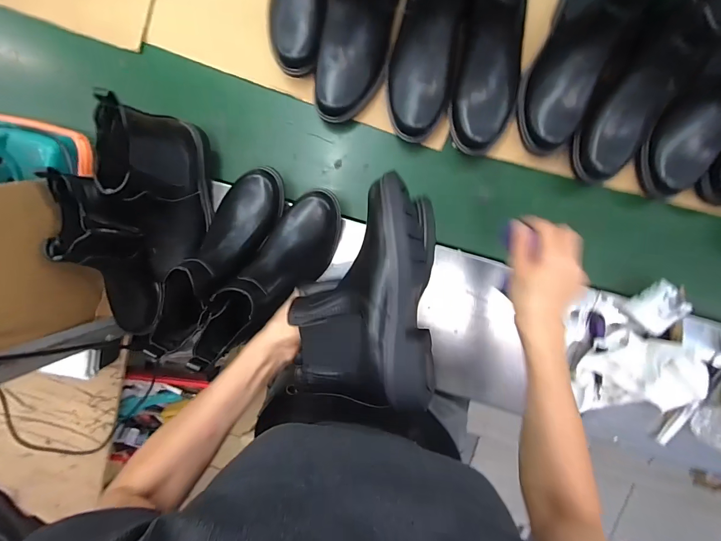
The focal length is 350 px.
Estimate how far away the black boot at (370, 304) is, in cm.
40.4
